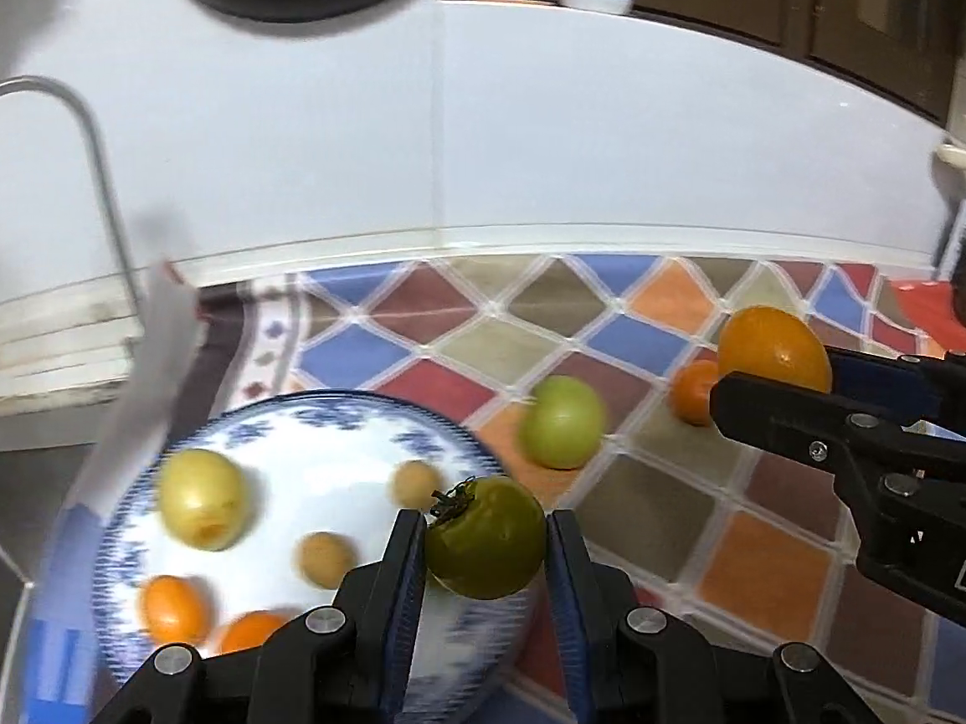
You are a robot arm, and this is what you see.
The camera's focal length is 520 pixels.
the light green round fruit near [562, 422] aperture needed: 4 cm.
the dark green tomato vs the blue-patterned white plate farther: The blue-patterned white plate.
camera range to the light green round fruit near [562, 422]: 26 cm.
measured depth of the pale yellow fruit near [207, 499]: 21 cm.
